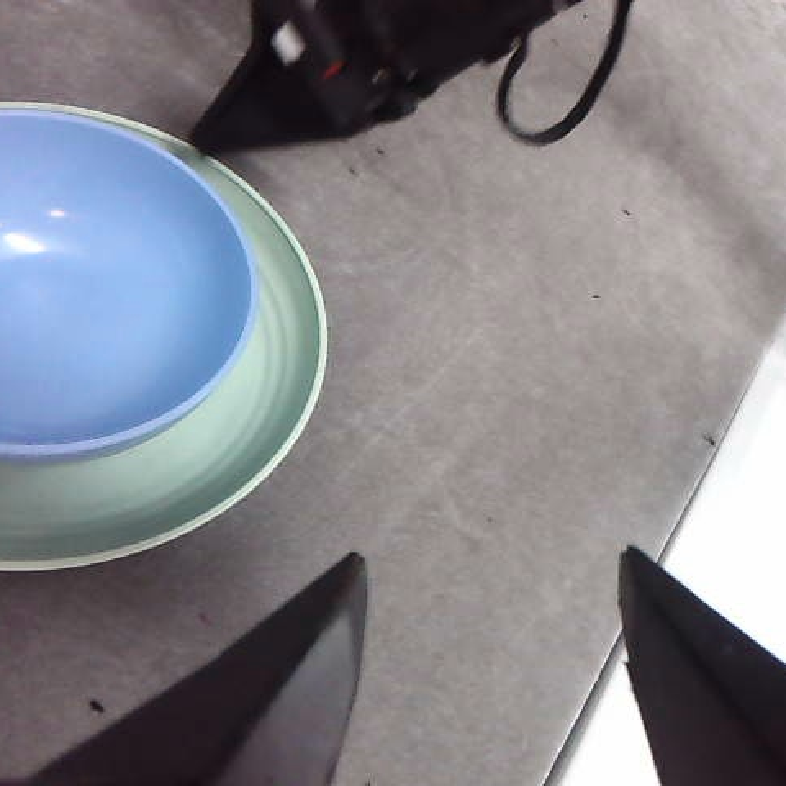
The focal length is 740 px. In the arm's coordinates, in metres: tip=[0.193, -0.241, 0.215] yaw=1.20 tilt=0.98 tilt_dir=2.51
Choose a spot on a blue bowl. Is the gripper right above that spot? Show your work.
Blue bowl: pixel (110, 290)
Going straight down, the gripper lands at: (314, 740)
Offset right in the image: about -0.107 m
Offset up in the image: about 0.156 m
Image right, in the arm's axes = (cos(yaw), sin(yaw)) = (cos(1.20), sin(1.20)) = (0.362, 0.932)
Image up, in the arm's axes = (-sin(yaw), cos(yaw)) = (-0.932, 0.362)
Move = offset right * image right + offset up * image up = -0.107 * (0.362, 0.932) + 0.156 * (-0.932, 0.362) = (-0.184, -0.043) m
Target = tip + move = (0.193, -0.241) + (-0.184, -0.043) = (0.009, -0.284) m
Length of the move = sqrt((-0.184)^2 + (-0.043)^2) = 0.189 m
Lined up (within 0.02 m)? 0.189 >= 0.02, so no
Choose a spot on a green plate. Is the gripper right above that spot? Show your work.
Green plate: pixel (33, 516)
Going straight down, the gripper lands at: (314, 740)
Offset right in the image: about -0.108 m
Offset up in the image: about 0.063 m
Image right, in the arm's axes = (cos(yaw), sin(yaw)) = (cos(1.20), sin(1.20)) = (0.362, 0.932)
Image up, in the arm's axes = (-sin(yaw), cos(yaw)) = (-0.932, 0.362)
Move = offset right * image right + offset up * image up = -0.108 * (0.362, 0.932) + 0.063 * (-0.932, 0.362) = (-0.098, -0.078) m
Target = tip + move = (0.193, -0.241) + (-0.098, -0.078) = (0.095, -0.319) m
Length of the move = sqrt((-0.098)^2 + (-0.078)^2) = 0.125 m
Lined up (within 0.02 m)? 0.125 >= 0.02, so no
